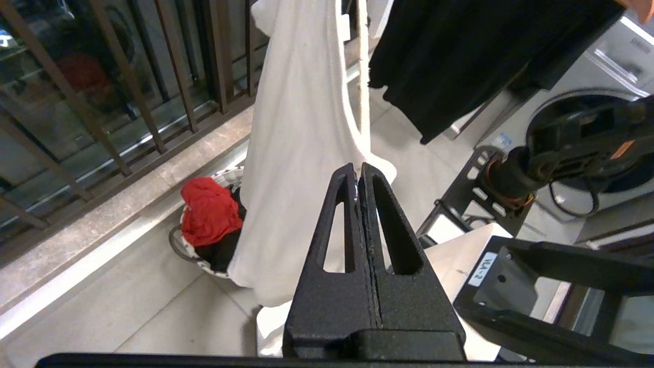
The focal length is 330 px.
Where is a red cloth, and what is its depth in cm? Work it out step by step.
Position in the image: (212, 220)
Opposite edges: (198, 177), (216, 242)
Size in pixels = √((216 − 198)² + (242 − 177)²) = 67 px
Real size ≈ 20.3 cm
Depth = focal length × real size ÷ size in pixels = 330 × 20.3 ÷ 67 = 100.0 cm
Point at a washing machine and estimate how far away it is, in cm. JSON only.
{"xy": [609, 75], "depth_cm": 122.6}
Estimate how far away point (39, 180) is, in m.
0.833
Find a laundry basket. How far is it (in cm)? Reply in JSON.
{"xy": [228, 177], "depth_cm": 109.5}
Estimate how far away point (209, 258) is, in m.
1.010
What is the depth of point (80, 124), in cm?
81.7
